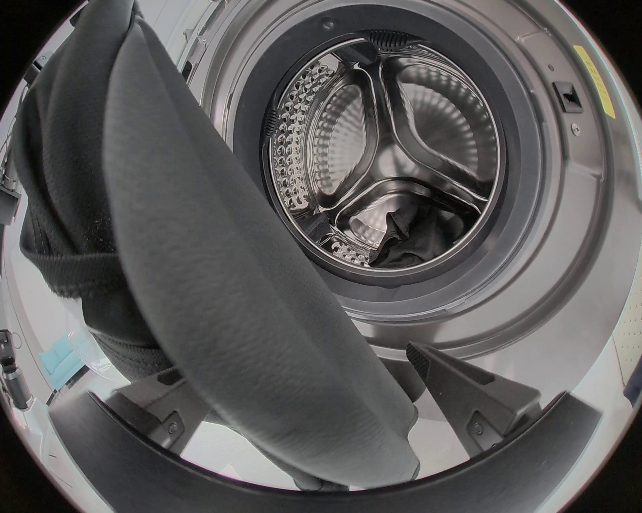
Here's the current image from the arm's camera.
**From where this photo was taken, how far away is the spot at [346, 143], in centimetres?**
approx. 37.6 cm

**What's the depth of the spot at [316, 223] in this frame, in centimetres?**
approx. 43.7 cm

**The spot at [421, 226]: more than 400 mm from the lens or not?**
nope

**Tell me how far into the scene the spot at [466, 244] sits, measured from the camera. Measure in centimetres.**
approx. 14.8 cm

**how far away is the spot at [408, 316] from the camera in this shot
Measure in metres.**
approx. 0.154 m

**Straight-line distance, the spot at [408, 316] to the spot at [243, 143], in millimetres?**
approx. 284 mm

